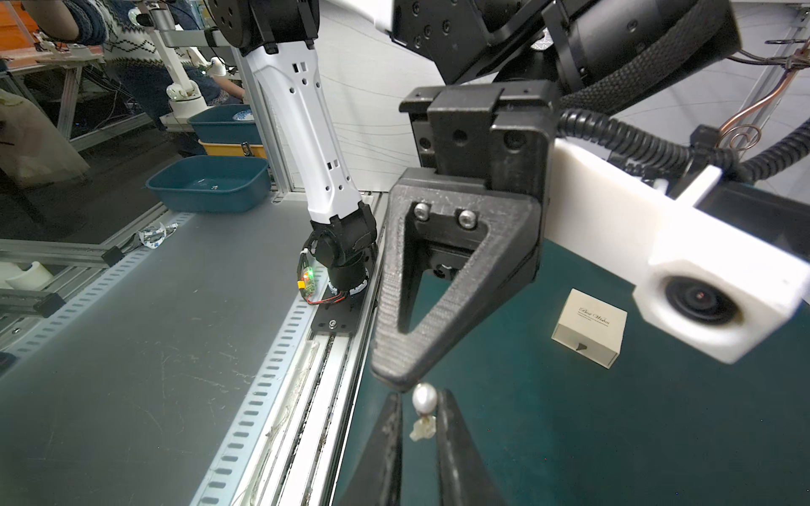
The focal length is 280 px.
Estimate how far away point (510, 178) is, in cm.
12.0
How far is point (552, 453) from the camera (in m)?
0.330
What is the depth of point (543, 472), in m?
0.317
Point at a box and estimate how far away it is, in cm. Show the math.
Location: (589, 329)
Opposite edges: (580, 354), (604, 302)
Span in the image = sqrt((604 - 580)^2 + (354 - 302)^2) = 57 px
True span ≈ 9.1 cm
Distance from the camera = focal length * true span / span in the image = 280 * 9.1 / 57 = 44.7 cm
